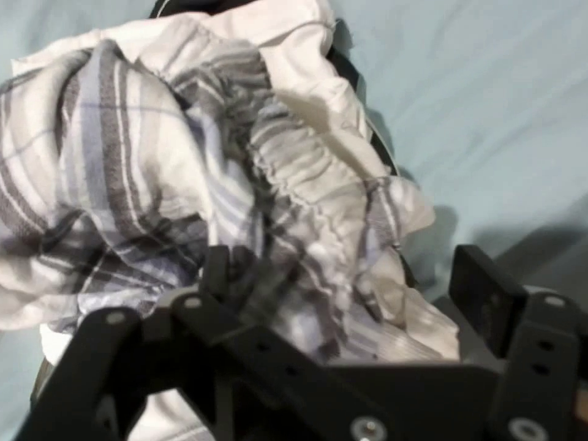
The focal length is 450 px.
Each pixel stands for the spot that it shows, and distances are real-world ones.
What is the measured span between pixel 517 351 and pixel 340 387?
4.1cm

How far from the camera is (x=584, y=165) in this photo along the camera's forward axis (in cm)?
36.5

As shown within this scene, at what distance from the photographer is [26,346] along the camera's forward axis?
0.44 metres

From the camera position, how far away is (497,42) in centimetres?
37.2

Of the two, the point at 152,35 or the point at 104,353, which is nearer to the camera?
the point at 104,353

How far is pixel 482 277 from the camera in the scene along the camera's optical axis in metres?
0.14

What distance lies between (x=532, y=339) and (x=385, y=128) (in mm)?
308

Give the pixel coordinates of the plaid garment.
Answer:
(111, 154)

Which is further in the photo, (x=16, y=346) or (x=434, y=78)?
(x=16, y=346)

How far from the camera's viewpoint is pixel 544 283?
374 mm

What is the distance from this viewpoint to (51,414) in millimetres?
77

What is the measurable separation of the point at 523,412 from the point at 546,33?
0.38 metres

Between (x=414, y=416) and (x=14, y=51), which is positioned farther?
(x=14, y=51)

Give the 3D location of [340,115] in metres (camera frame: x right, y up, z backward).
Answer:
(0.031, 0.070, -0.303)

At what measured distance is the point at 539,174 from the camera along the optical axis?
37.1 centimetres

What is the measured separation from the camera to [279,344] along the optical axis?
0.09 m

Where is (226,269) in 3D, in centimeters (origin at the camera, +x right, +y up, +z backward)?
(-2.1, -1.5, -14.1)

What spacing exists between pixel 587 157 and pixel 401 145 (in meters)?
0.14
